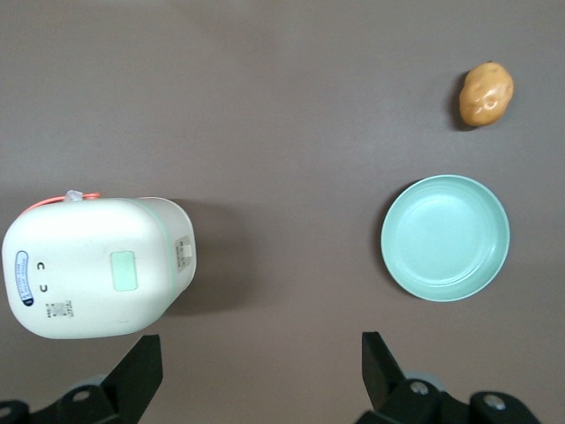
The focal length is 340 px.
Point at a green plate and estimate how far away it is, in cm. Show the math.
Position in the image: (446, 229)
Edge pixels: (381, 238), (509, 238)
Size in the image = 509 − 381 = 128 px
Physical size ≈ 19.8 cm
Depth = focal length × physical size / size in the image = 340 × 19.8 / 128 = 52.6 cm
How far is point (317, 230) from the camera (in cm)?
55.2
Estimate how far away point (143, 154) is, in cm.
55.0
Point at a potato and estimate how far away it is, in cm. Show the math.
Position in the image: (487, 92)
Edge pixels: (463, 86), (509, 103)
Size in the image = √((509 − 463)² + (103 − 86)²) = 49 px
Physical size ≈ 6.7 cm
Depth = focal length × physical size / size in the image = 340 × 6.7 / 49 = 46.5 cm
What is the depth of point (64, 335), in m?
0.389
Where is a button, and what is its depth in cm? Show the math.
Position in the image: (124, 274)
Edge pixels: (122, 252), (125, 290)
Size in the image = √((125 − 122)² + (290 − 252)²) = 38 px
Physical size ≈ 4.3 cm
Depth = focal length × physical size / size in the image = 340 × 4.3 / 38 = 38.5 cm
